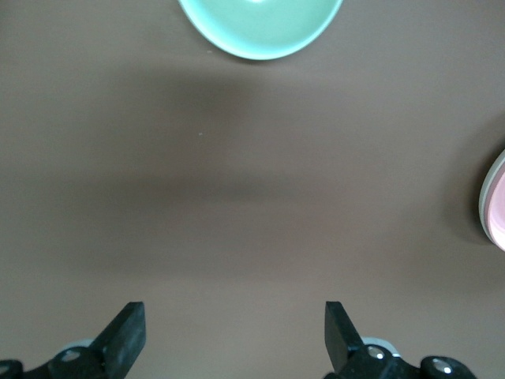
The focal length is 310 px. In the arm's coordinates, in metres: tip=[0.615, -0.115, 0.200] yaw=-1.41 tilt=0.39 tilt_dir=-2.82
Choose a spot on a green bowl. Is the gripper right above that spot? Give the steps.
Green bowl: pixel (253, 29)
Spot straight below the gripper: (232, 165)
Gap right in the picture ~ 0.025 m
Gap up in the picture ~ 0.137 m
Picture right, in the arm's axes = (cos(yaw), sin(yaw)) = (cos(-1.41), sin(-1.41)) = (0.160, -0.987)
Picture up, in the arm's axes = (-sin(yaw), cos(yaw)) = (0.987, 0.160)
Move = gap right * picture right + gap up * picture up = 0.025 * (0.160, -0.987) + 0.137 * (0.987, 0.160) = (0.139, -0.003) m
Goal = tip + move = (0.615, -0.115) + (0.139, -0.003) = (0.754, -0.118) m
Distance to move = sqrt(0.139**2 + (-0.003)**2) = 0.139 m
Lined up (within 0.02 m)? 0.139 >= 0.02, so no
